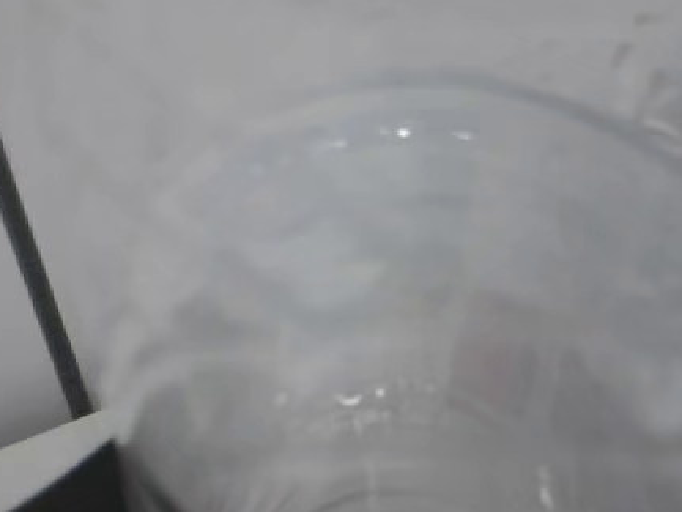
Question: How far from the camera would you say the surface at column 18, row 451 is? Tell me briefly.
Answer: The camera is 285 mm from the surface at column 18, row 451.

Question: How far is the surface at column 19, row 139 from me, looking through this camera? Tell me briefly.
Answer: The camera is 251 mm from the surface at column 19, row 139.

Question: How far is it from the surface at column 5, row 175 over to the surface at column 70, row 361? Tell me briefly.
Answer: 78 mm or so.

Question: Estimate depth: the surface at column 22, row 177. Tell me briefly.
Answer: The surface at column 22, row 177 sits about 258 mm away.

Question: between the surface at column 70, row 361 and the surface at column 5, row 175 which is further from camera
Tell me briefly.
Answer: the surface at column 70, row 361

Question: please estimate depth for the surface at column 51, row 380
Tell me briefly.
Answer: The camera is 301 mm from the surface at column 51, row 380.

